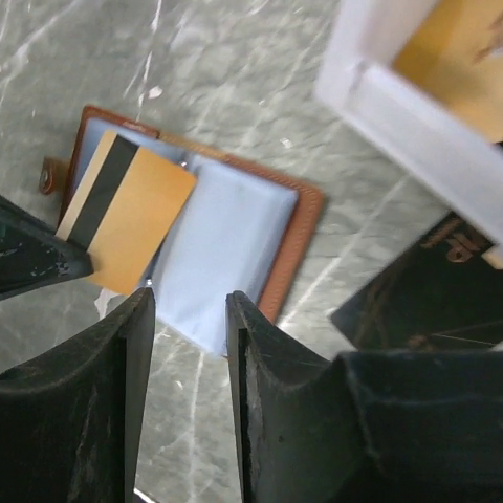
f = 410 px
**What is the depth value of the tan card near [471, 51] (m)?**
0.150

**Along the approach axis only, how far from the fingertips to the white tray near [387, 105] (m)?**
0.048

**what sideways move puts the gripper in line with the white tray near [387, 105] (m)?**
right: 0.066

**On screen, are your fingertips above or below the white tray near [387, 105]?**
below

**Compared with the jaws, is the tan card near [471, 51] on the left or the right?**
right

